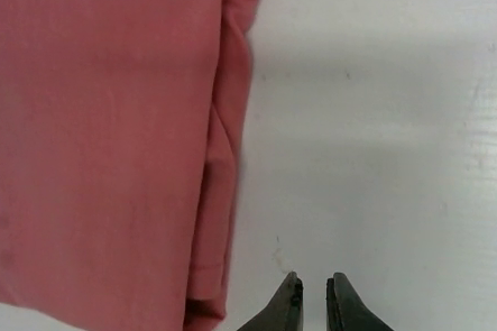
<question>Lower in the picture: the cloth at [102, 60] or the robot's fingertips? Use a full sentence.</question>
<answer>In the picture, the robot's fingertips appear lower than the cloth at [102, 60].</answer>
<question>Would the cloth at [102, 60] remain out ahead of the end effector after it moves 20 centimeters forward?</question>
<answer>no</answer>
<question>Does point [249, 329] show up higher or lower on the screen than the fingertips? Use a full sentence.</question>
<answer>Point [249, 329] is lower in the photo.</answer>
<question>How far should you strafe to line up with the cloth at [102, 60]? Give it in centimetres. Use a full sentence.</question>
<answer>The off-center distance of the cloth at [102, 60] from the gripper centerline is 10.4 centimeters to the left.</answer>
